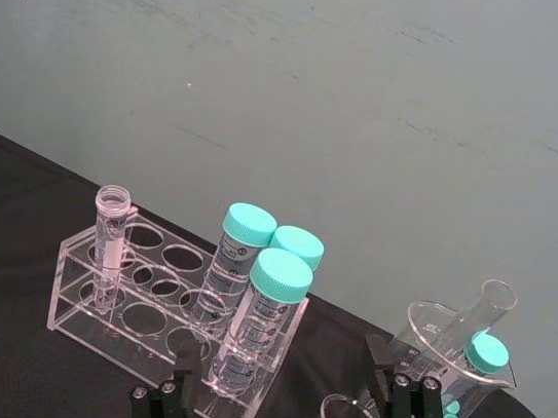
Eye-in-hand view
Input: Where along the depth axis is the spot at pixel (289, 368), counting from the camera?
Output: Approximately 31.9 cm
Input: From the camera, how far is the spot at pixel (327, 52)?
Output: Approximately 68.0 cm
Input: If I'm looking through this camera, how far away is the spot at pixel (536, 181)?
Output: Approximately 65.5 cm
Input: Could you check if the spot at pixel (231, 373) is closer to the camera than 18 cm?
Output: No
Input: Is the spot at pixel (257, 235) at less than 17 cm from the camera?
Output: No
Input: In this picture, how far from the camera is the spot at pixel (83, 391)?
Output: Approximately 25.1 cm
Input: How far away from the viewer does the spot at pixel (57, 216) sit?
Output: Approximately 39.5 cm
